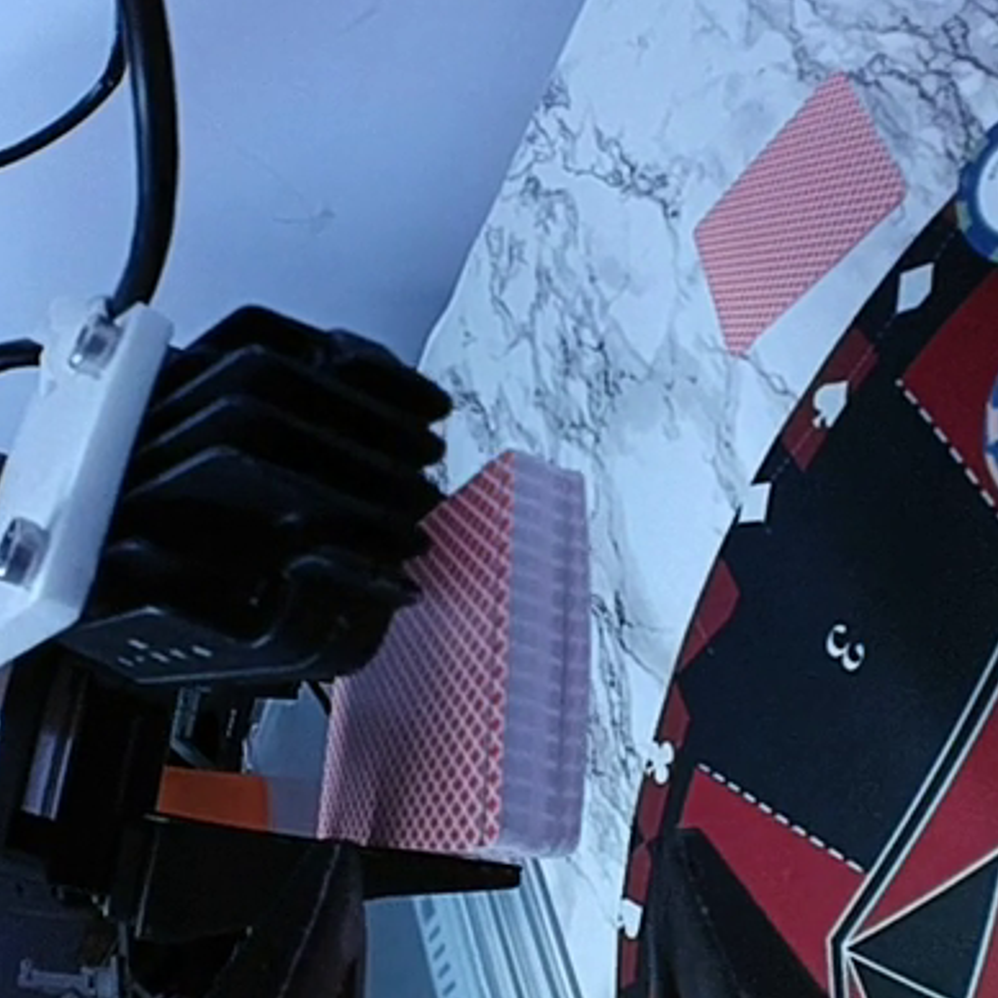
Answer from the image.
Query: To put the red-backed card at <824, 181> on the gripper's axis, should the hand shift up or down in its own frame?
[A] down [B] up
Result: B
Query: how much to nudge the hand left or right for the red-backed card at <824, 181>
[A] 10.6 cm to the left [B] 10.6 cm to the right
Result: B
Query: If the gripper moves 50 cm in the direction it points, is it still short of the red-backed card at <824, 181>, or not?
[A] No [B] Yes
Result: A
